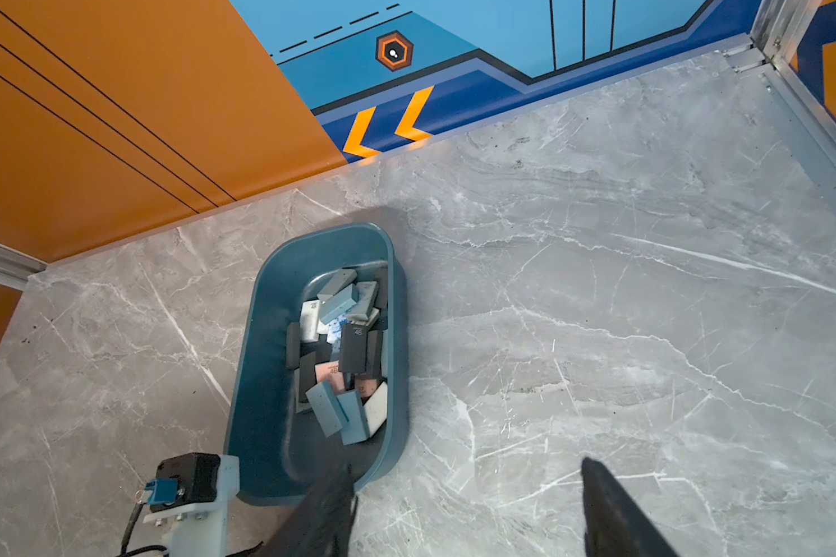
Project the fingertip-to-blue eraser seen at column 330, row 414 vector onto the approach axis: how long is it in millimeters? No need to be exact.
About 193 millimeters
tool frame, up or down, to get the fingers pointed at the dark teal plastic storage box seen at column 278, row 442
Down
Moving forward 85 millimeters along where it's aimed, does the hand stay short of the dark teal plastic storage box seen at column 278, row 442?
Yes
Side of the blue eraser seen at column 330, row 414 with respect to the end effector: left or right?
Left
